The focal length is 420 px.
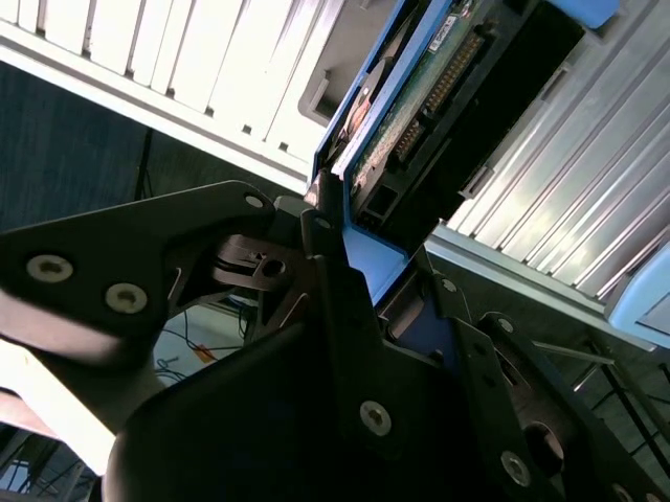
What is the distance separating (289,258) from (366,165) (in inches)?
2.03

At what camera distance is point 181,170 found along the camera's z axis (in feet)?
4.31

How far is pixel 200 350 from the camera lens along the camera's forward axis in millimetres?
1470

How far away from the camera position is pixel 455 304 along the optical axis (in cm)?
11.7

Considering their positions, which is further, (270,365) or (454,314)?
(454,314)

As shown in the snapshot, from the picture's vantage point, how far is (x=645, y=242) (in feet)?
1.59

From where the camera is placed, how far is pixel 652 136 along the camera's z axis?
419 mm

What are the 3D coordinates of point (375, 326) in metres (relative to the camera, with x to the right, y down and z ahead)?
(0.009, 0.016, 0.085)

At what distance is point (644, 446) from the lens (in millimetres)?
1738

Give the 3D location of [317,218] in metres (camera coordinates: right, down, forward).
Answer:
(-0.004, -0.009, 0.116)

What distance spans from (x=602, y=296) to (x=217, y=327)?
46.64 inches

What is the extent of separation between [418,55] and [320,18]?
0.27m

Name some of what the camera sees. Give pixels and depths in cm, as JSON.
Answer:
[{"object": "disk", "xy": [419, 94], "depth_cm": 12.1}]

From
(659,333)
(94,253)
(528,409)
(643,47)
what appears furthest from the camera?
(659,333)

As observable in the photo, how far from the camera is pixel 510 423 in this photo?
0.261 ft

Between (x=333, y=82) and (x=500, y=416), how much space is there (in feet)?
1.19

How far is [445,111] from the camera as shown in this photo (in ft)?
0.38

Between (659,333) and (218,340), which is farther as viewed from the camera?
(218,340)
